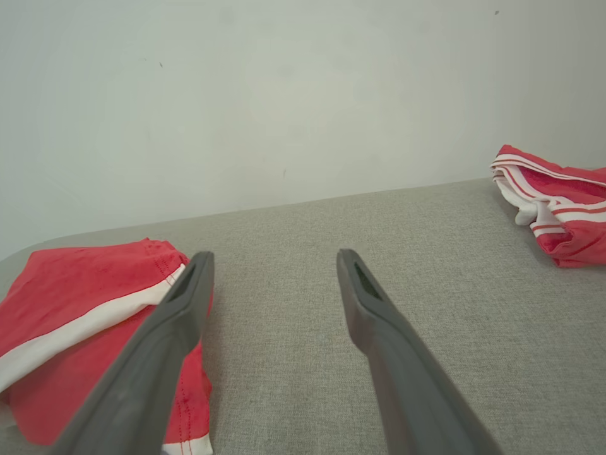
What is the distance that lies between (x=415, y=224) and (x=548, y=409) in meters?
0.21

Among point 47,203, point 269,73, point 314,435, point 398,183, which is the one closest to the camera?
point 314,435

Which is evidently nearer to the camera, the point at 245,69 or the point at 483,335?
the point at 483,335

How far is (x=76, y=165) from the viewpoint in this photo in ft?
2.28

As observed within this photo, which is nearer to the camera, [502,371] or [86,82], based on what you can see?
[502,371]

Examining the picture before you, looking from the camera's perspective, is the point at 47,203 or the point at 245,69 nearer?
the point at 245,69

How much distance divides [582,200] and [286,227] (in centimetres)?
28.7

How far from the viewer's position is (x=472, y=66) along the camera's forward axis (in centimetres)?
53.4

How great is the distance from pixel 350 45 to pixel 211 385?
0.55 m

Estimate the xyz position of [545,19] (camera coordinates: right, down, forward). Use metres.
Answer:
(0.376, -0.322, 0.496)

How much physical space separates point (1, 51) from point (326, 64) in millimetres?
675

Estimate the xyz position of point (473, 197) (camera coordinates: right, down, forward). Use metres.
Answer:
(0.209, -0.037, 0.389)

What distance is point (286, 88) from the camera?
1.901 feet

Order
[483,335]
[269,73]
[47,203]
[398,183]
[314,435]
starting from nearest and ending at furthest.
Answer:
[314,435]
[483,335]
[269,73]
[398,183]
[47,203]

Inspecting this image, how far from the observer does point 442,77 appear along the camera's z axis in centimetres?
54.6

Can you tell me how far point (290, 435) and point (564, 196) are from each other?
1.017 feet

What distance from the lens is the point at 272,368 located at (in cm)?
21.2

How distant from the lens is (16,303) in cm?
21.1

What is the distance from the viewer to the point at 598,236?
8.96 inches

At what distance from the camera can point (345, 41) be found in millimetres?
539

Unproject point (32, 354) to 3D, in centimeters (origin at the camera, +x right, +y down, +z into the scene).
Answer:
(-17.6, 8.2, 18.0)

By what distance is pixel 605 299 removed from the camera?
0.706 feet

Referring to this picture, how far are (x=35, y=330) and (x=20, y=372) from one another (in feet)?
0.10
